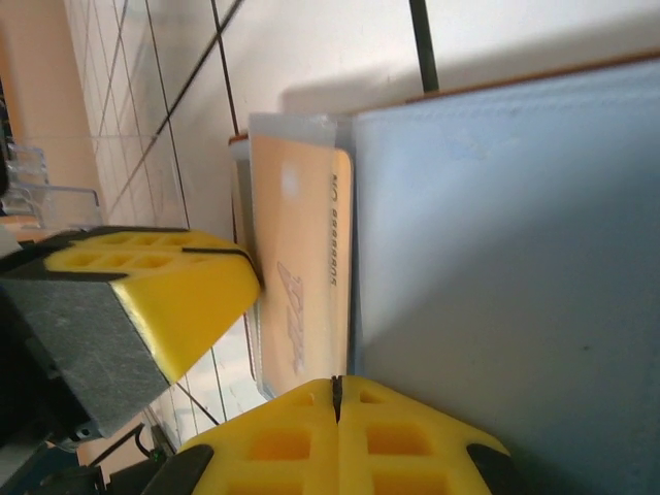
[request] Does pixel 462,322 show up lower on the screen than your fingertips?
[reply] No.
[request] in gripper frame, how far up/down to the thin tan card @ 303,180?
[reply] Up 0.044 meters.
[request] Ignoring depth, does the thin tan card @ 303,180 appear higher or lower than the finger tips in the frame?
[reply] Higher.
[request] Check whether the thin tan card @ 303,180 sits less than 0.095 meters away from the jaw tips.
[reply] Yes.
